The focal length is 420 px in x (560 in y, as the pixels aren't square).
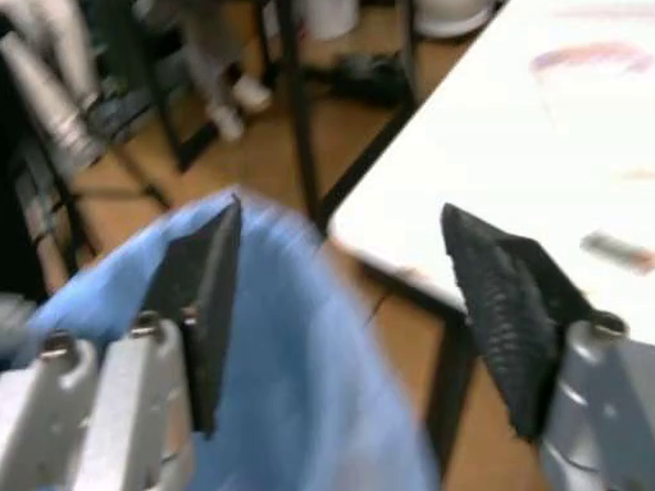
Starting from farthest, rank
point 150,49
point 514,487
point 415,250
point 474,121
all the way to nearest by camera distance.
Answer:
1. point 150,49
2. point 514,487
3. point 474,121
4. point 415,250

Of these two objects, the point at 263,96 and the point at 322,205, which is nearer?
the point at 322,205

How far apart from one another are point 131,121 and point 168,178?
2.022 ft

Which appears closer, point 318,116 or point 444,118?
point 444,118

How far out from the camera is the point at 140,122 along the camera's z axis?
240.0cm

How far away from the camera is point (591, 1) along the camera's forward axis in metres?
0.541

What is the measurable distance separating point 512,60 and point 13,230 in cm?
74.9

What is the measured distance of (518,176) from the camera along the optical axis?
1.193 ft

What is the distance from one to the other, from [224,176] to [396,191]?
1.685m

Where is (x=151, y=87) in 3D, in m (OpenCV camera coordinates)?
(-0.818, -0.552, 1.836)

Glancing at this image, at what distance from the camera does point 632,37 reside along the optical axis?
46.7 centimetres

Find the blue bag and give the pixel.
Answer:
(303,394)

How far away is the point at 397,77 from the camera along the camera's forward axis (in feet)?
6.362

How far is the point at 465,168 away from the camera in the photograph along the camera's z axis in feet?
1.248

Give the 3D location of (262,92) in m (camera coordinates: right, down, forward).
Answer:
(-0.331, -0.579, 2.032)

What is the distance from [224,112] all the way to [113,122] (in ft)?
2.553

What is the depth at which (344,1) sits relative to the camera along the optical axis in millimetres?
2651

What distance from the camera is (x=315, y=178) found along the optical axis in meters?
1.431
